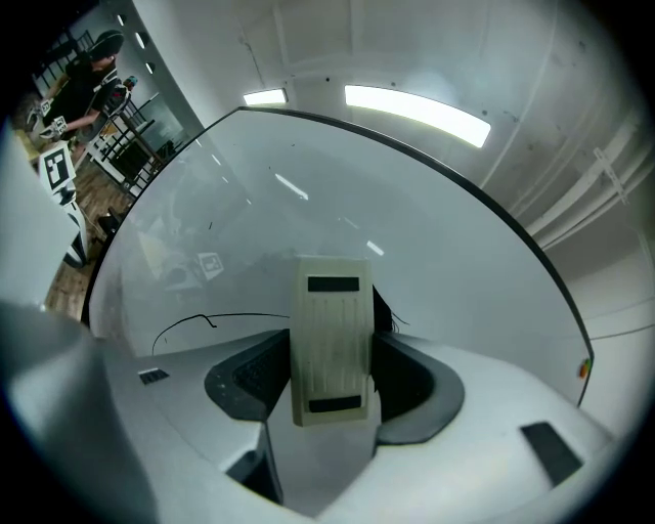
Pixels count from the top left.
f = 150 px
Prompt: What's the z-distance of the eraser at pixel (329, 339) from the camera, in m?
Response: Around 0.09 meters

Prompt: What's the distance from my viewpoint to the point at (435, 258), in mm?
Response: Around 137 millimeters

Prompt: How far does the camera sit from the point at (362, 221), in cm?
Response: Around 16 centimeters

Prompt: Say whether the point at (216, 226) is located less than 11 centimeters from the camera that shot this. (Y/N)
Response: N

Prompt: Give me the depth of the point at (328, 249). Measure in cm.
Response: Around 15 centimeters

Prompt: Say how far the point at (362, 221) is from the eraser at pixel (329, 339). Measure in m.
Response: Around 0.12 meters

